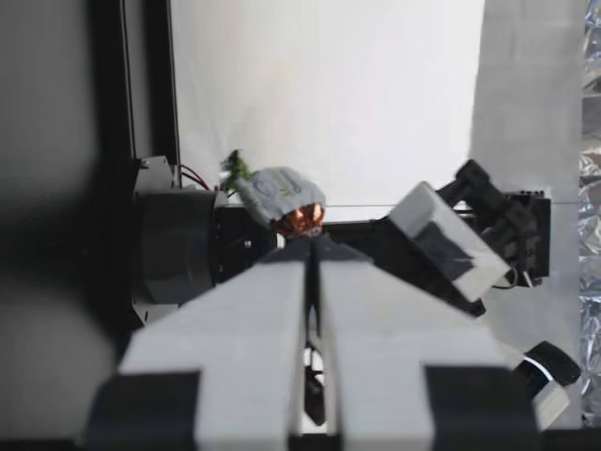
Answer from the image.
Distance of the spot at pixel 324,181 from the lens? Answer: roughly 107.0 cm
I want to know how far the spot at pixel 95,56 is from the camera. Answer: roughly 57.1 cm
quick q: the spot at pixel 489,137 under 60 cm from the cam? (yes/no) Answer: no
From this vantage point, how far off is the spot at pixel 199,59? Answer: roughly 96.0 cm
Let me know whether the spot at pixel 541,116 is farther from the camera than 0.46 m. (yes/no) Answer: yes
